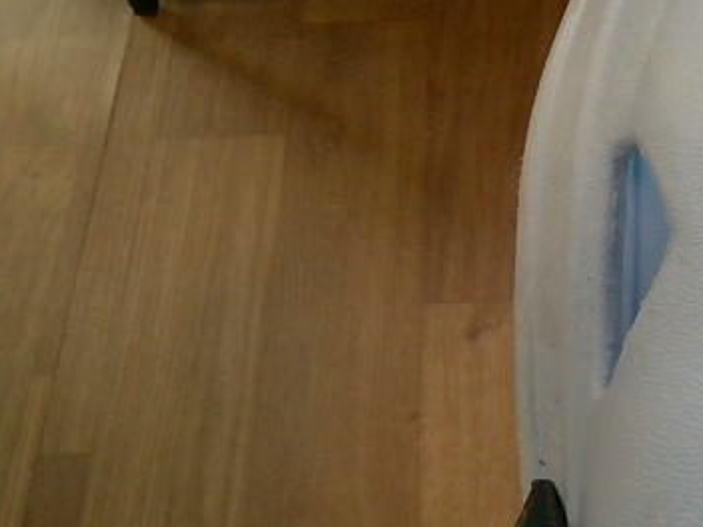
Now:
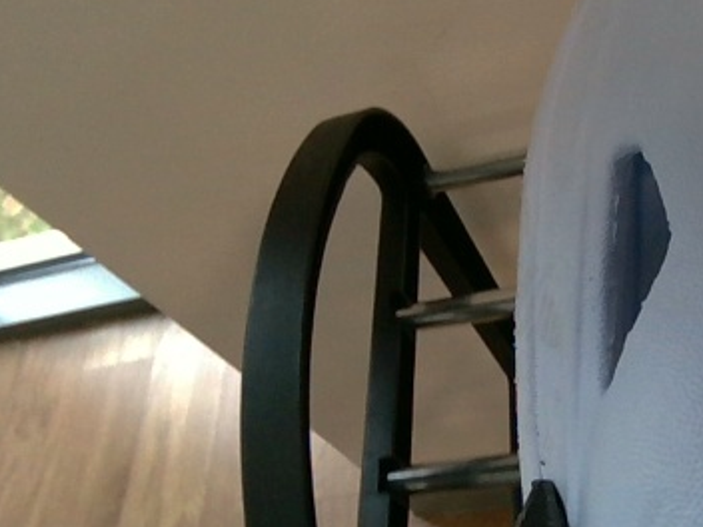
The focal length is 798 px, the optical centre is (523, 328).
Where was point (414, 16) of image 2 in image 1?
out of view
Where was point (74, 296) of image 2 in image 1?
out of view
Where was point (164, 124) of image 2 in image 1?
out of view
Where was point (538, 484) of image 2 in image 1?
on the gripper
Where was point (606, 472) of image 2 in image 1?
moved
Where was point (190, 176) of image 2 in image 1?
out of view
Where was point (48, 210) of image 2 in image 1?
out of view
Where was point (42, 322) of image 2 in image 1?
out of view
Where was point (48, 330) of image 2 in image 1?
out of view
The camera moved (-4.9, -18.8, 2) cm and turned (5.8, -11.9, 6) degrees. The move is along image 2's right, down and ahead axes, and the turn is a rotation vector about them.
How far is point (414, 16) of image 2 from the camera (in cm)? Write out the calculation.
Match in image 1: out of view, so can't triangulate
Estimated depth ≈ 29.1 cm
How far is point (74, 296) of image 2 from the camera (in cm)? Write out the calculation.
Match in image 1: out of view, so can't triangulate
Estimated depth ≈ 108.4 cm
